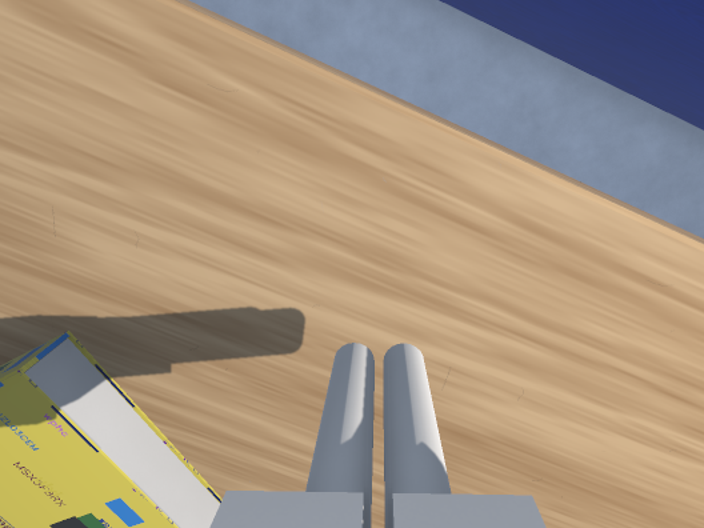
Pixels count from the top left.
The camera is separated from the book at (66, 478) by 0.185 metres.
Of the surface at (492, 44) and the surface at (79, 230), the shallower in depth is the surface at (79, 230).
Depth comparison of the surface at (583, 51) and the surface at (88, 420): the farther is the surface at (583, 51).
As for the surface at (91, 148) and the surface at (594, 91), the farther away is the surface at (594, 91).
In the real scene, the book at (66, 478) and the surface at (492, 44) are separated by 0.730 metres, point to point.
In the real scene, the surface at (594, 91) and the surface at (180, 252) are separated by 0.734 metres, point to point.
